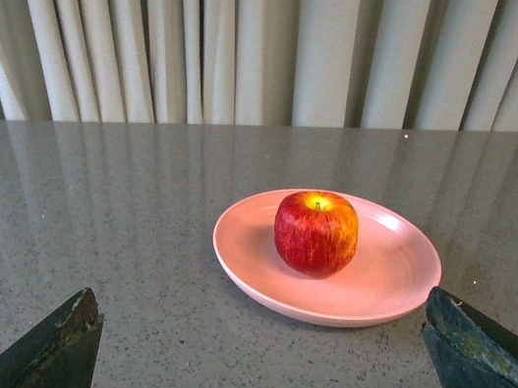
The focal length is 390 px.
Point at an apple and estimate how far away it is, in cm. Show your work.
Pixel: (317, 233)
Edges: (316, 191), (316, 278)
Span in the image = 278 - 191 = 87 px
Real span ≈ 7.4 cm
Depth = focal length · real span / span in the image = 390 · 7.4 / 87 = 33.2 cm
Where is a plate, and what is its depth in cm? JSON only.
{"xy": [387, 269], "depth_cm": 34.9}
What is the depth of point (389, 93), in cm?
69.5
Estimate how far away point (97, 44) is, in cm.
65.4
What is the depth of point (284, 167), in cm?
56.6
